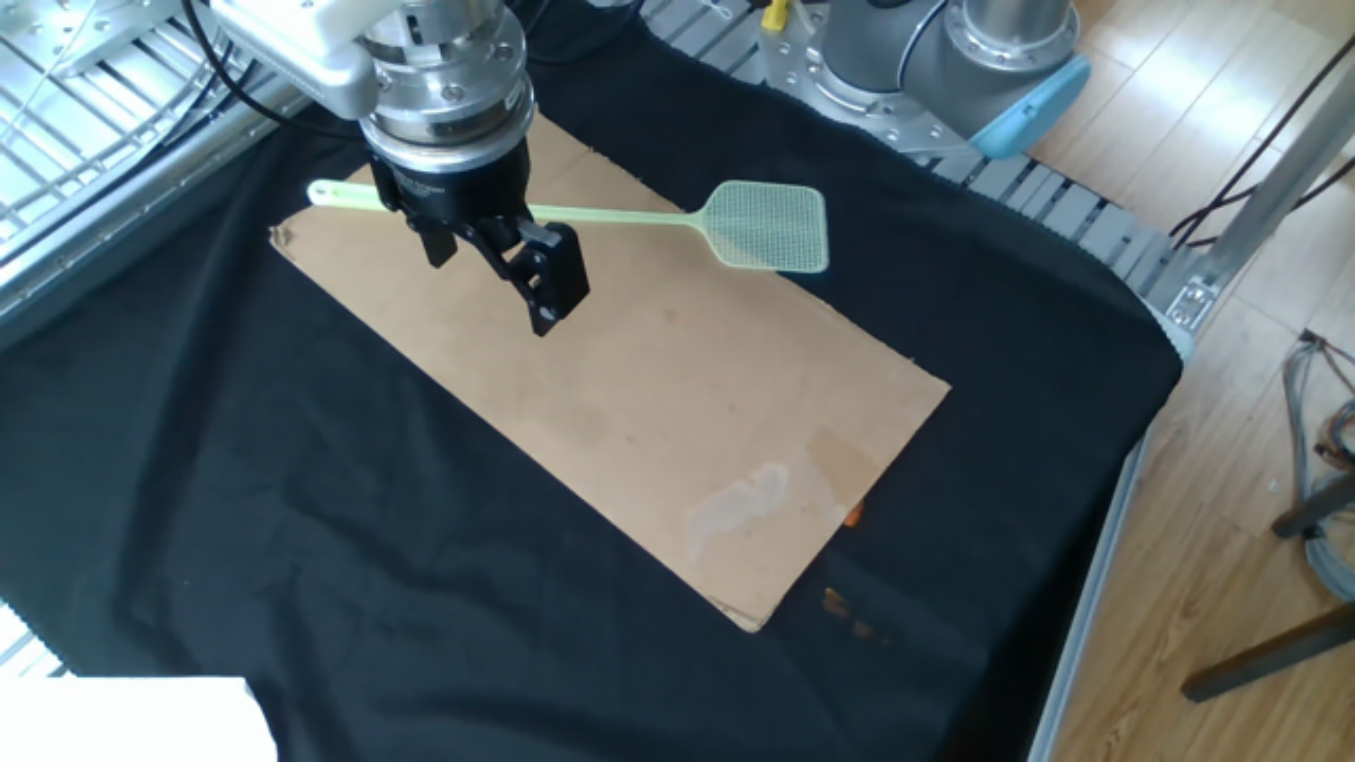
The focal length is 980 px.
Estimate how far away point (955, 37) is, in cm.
84.7
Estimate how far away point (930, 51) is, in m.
0.893
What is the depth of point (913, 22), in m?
0.899
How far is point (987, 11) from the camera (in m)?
0.801
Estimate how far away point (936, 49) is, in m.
0.889
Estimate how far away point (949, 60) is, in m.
0.870
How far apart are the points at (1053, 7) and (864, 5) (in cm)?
19.3
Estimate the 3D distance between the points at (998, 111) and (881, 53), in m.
0.133
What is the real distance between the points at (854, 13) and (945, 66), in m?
0.110
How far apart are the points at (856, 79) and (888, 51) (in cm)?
6.4
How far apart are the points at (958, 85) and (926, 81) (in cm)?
4.1
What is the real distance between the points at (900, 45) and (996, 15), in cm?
12.6
